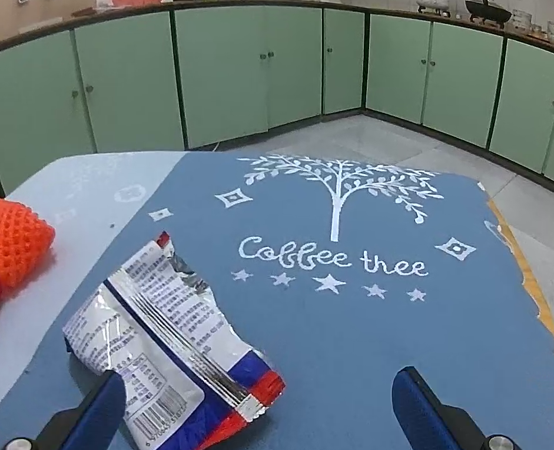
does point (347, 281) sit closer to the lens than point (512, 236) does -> Yep
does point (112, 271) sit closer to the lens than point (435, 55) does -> Yep
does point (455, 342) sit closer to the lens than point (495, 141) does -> Yep
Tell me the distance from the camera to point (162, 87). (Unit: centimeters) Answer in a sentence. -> Point (162, 87) sits about 148.8 centimeters away.
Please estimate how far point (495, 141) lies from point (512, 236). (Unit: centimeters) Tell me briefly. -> Roughly 191.4 centimeters in a straight line.
